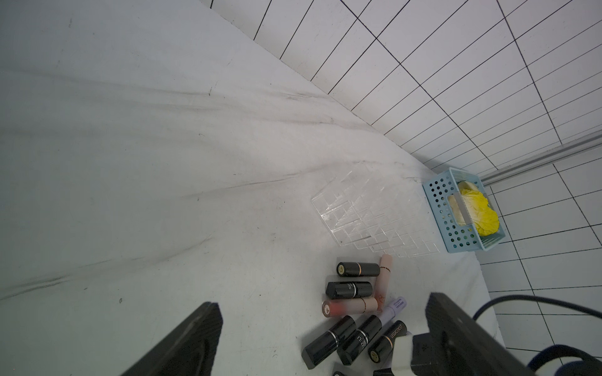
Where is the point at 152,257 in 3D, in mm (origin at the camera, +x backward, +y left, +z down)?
(-187, 141, 57)

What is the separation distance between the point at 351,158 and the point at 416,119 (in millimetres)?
253

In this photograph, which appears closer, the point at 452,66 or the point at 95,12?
the point at 95,12

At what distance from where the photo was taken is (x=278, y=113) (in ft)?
1.156

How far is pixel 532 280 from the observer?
621 mm

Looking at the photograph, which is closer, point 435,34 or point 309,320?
point 309,320

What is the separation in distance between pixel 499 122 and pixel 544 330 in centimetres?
54.9

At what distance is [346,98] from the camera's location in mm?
506

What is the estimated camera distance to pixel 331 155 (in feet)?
1.313

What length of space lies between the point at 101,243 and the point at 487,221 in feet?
2.576

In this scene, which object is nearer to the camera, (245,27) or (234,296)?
(234,296)

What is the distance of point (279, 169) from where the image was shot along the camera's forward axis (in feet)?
1.021

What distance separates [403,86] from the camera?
18.95 inches

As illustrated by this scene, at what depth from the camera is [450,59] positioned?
43.1 cm

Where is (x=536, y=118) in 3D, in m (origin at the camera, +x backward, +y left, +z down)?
(-0.552, -0.587, -0.174)

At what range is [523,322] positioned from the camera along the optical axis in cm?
61.3

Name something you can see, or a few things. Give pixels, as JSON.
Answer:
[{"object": "clear organizer", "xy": [374, 215]}]

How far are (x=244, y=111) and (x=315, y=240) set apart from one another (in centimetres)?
20.5
